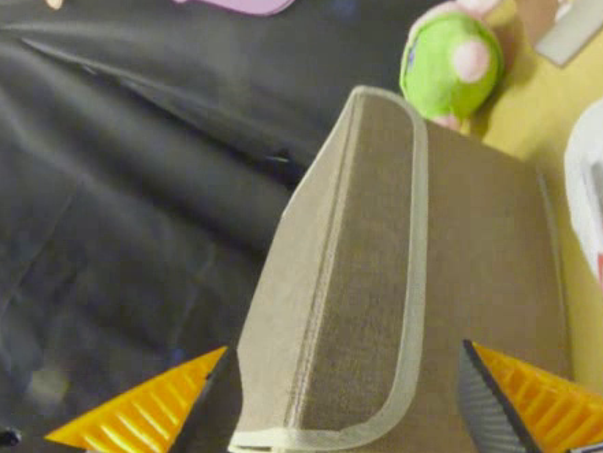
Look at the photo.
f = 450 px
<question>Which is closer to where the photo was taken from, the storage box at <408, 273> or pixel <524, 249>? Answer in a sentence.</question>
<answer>In the depth comparison of the storage box at <408, 273> and pixel <524, 249>, the closer one is the storage box at <408, 273>.</answer>
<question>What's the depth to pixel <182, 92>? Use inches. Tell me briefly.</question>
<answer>From the lens, pixel <182, 92> is about 43.4 inches away.</answer>
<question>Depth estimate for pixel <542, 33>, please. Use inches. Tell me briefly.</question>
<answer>The camera depth at pixel <542, 33> is 12.9 inches.</answer>
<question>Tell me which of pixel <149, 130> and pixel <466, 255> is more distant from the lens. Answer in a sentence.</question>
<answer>Checking pixel <149, 130> against pixel <466, 255>, the farther from the camera turns out to be pixel <149, 130>.</answer>
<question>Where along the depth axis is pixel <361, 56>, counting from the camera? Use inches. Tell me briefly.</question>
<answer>The camera is separated from pixel <361, 56> by 36.5 inches.</answer>
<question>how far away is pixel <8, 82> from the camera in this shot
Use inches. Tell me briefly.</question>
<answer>The distance from the camera to pixel <8, 82> is 39.5 inches.</answer>
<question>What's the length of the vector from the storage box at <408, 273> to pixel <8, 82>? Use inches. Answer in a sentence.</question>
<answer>A straight line from the storage box at <408, 273> to pixel <8, 82> would be 49.8 inches long.</answer>
